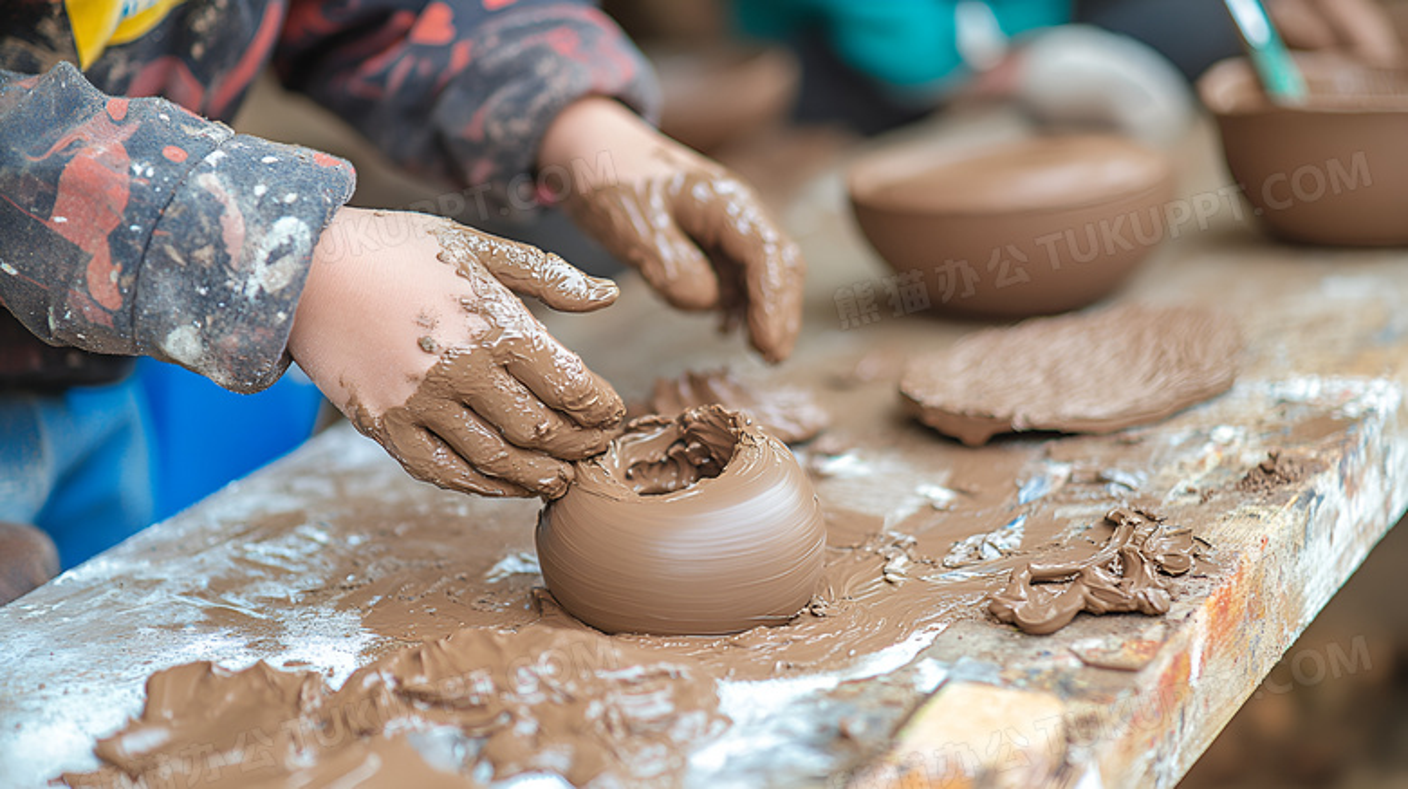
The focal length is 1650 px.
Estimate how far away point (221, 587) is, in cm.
67.9
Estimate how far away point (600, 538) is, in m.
0.623
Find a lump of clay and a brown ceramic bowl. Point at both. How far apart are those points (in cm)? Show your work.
Lump of clay: pixel (1073, 374), depth ≈ 78.1 cm
Brown ceramic bowl: pixel (1015, 219), depth ≈ 84.9 cm
Offset in the image plane ≈ 8.2 cm
Depth offset = 84.9 - 78.1 = 6.8 cm
Straight-line distance = √(offset in the image plane² + depth offset²) = √(8.2² + 6.8²) = 10.7 cm
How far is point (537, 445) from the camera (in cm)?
63.0
